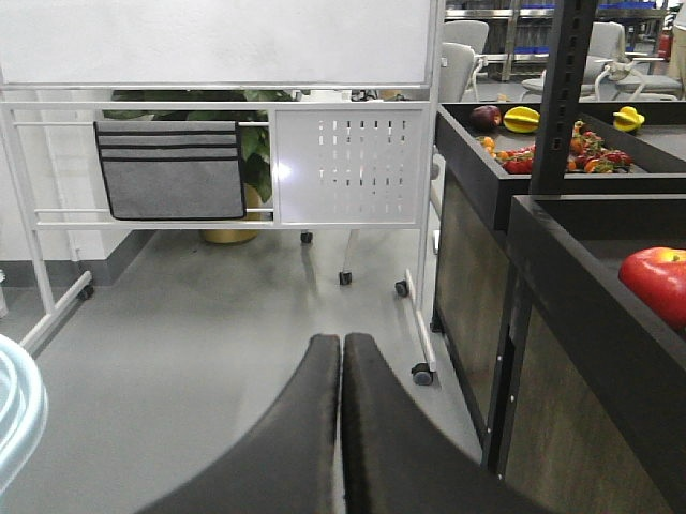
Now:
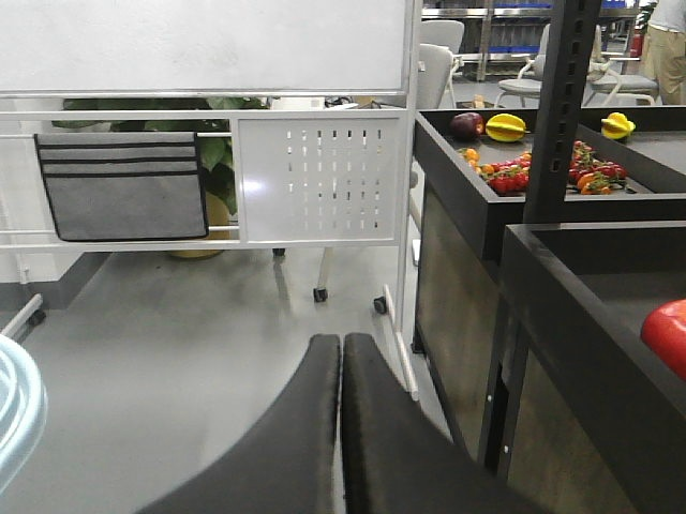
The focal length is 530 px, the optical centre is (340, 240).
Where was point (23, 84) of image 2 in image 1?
[85, 76]
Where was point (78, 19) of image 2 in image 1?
[136, 19]
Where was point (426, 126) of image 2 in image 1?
[447, 117]
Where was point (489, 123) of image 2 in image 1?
[506, 115]
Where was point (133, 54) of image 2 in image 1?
[183, 50]
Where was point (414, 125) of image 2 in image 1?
[436, 117]
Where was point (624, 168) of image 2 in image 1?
[629, 155]
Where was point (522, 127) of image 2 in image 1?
[537, 119]
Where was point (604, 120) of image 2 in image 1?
[615, 113]
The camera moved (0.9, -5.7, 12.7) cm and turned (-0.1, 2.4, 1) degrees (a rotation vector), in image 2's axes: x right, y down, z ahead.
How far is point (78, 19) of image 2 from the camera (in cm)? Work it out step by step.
Match in image 1: (136, 19)
Lens distortion: small
Without the rotation = (136, 19) rotated by (0.1, -2.4, -1) degrees = (106, 18)
Disparity in x = 106 - 78 = 28 px
Pixels from centre = 106 - 340 = -234 px
Depth = (focal length * move right - pixels from centre * move ahead) / disparity = (530 * 0.9 - (-234) * 12.7) / 28 = (477 - (-2971.8)) / 28 = 3448.8 / 28 = 123.2 cm
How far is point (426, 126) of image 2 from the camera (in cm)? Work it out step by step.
Match in image 1: (447, 117)
Lens distortion: small
Without the rotation = (447, 117) rotated by (0.1, -2.4, -1) degrees = (422, 115)
Disparity in y = 115 - 126 = -11 px
Pixels from centre = 115 - 240 = -125 px
Depth = (focal length * move down - pixels from centre * move ahead) / disparity = (530 * (-5.7) - (-125) * 12.7) / (-11) = (-3021 - (-1587.5)) / (-11) = -1433.5 / (-11) = 130.3 cm
